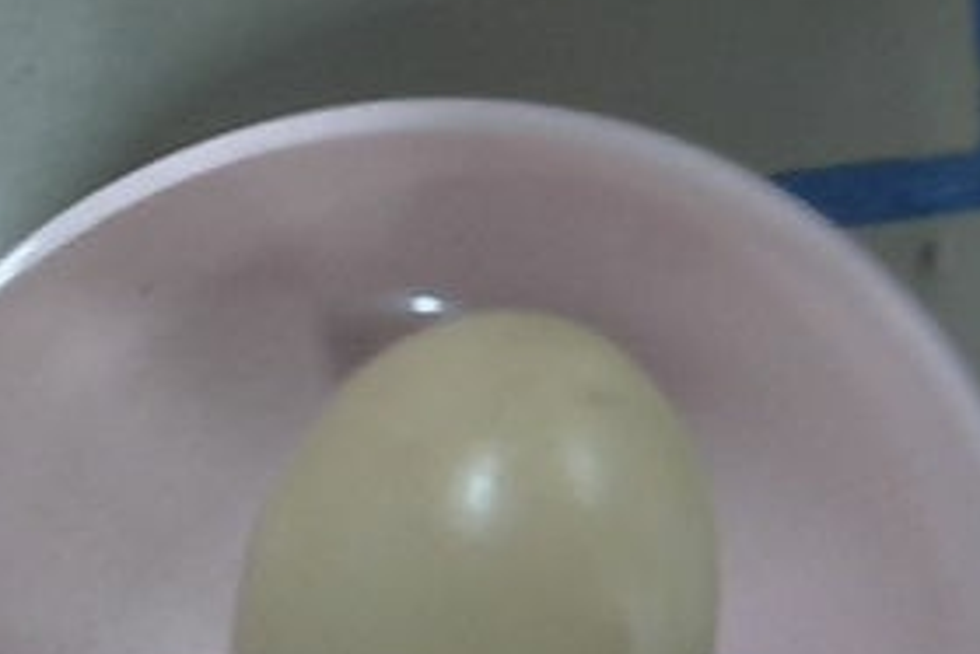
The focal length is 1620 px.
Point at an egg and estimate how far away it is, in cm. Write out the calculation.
Position in the image: (481, 561)
Edge pixels: (236, 624), (715, 624)
Apparent size = 715 - 236 = 479 px
True size ~ 4.9 cm
Distance = focal length * true size / apparent size = 1620 * 4.9 / 479 = 16.6 cm
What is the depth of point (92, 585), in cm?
24.0
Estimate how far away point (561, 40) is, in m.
0.245
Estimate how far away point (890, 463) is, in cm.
19.8
